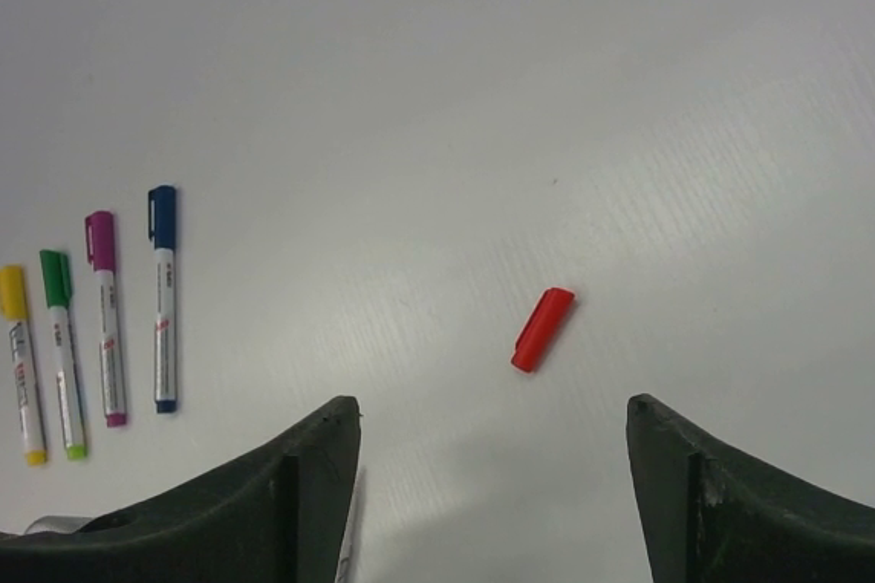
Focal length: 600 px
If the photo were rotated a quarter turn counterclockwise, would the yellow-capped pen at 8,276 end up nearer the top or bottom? Bottom
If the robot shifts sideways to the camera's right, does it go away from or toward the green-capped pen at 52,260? Away from
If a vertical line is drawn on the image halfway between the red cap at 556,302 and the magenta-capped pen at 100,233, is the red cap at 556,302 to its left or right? Right
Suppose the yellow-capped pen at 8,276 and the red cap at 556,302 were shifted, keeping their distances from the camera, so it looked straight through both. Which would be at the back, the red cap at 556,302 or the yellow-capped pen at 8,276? The yellow-capped pen
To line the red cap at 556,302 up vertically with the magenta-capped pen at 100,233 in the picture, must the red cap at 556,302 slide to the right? No
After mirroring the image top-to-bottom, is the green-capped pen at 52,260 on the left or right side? Left
